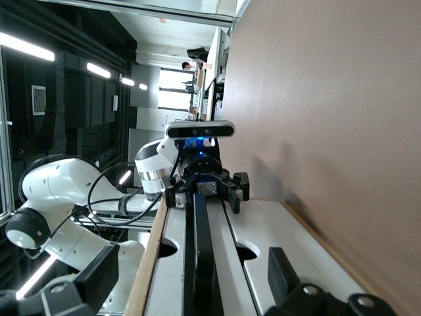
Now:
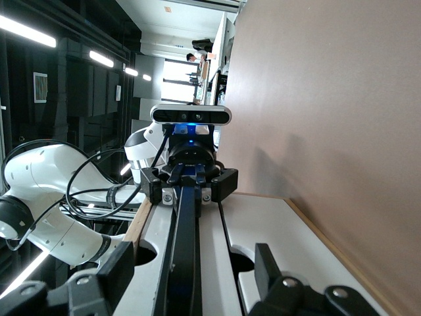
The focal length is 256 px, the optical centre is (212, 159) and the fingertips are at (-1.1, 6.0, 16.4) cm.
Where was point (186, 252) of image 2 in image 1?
[206, 243]
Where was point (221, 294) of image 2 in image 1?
[232, 275]
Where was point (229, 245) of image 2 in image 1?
[235, 240]
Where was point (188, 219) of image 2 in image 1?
[203, 219]
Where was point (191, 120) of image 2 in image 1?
[200, 135]
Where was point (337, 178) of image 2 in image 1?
[324, 182]
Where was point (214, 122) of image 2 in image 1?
[220, 135]
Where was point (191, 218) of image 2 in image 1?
[205, 218]
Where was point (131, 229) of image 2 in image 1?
[154, 230]
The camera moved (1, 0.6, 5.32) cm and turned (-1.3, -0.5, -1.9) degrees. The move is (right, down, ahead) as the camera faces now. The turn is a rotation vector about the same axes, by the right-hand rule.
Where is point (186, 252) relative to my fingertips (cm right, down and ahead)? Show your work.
Same point in image 1: (206, 243)
Lens distortion: small
With the camera's turn undone = (206, 243) rotated by (1.3, 0.5, 1.9) degrees = (206, 236)
Parallax in x = 206 - 186 = 20 px
Pixels from centre = 206 - 212 = -6 px
Depth = (focal length * move right - pixels from centre * move ahead) / parallax = (256 * 1 - (-6) * 5.32) / 20 = (256 - (-31.92)) / 20 = 287.92 / 20 = 14.4 cm
Right of the camera = (x - centre x) * depth / focal length = (186 - 212) * 14.4 / 256 = -1.5 cm
Down from the camera = (y - centre y) * depth / focal length = (252 - 159) * 14.4 / 256 = 5.2 cm
From the fingertips = (right, down, depth) - fingertips = (-1.5, 5.2, 14.4) - (-1.1, 6.0, 16.4) = (-0.4, -0.8, -2.0) cm
Between the fingers? yes
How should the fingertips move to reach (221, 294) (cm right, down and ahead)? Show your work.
Same point in image 1: (232, 275)
Lens distortion: small
With the camera's turn undone = (232, 275) rotated by (1.3, 0.5, 1.9) degrees = (230, 269)
Parallax in y = 269 - 294 = -25 px
Pixels from centre = 269 - 159 = 110 px
Depth = (focal length * move down - pixels from centre * move ahead) / parallax = (256 * 0.6 - 110 * 5.32) / (-25) = (153.6 - 585.2) / (-25) = -431.6 / (-25) = 17.3 cm
Right of the camera = (x - centre x) * depth / focal length = (221 - 212) * 17.3 / 256 = 0.6 cm
Down from the camera = (y - centre y) * depth / focal length = (294 - 159) * 17.3 / 256 = 9.1 cm
From the fingertips = (right, down, depth) - fingertips = (0.6, 9.1, 17.3) - (-1.1, 6.0, 16.4) = (1.7, 3.1, 0.9) cm
Between the fingers? no
